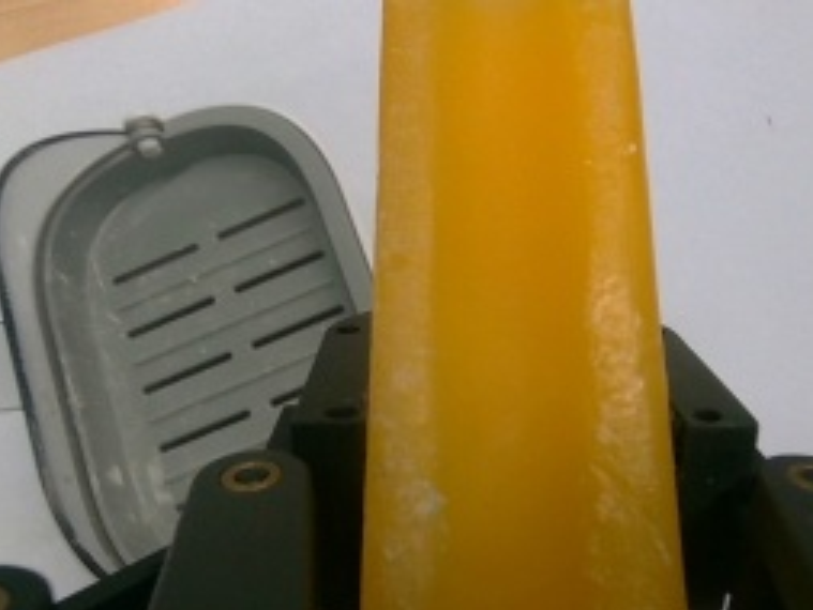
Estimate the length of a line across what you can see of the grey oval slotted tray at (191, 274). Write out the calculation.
Physical size ≈ 9.1 cm
Edges: (30, 424), (340, 200)
Size in the image = √((340 − 30)² + (424 − 200)²) = 382 px
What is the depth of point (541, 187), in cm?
8.1
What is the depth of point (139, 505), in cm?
17.3
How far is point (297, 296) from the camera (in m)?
0.181
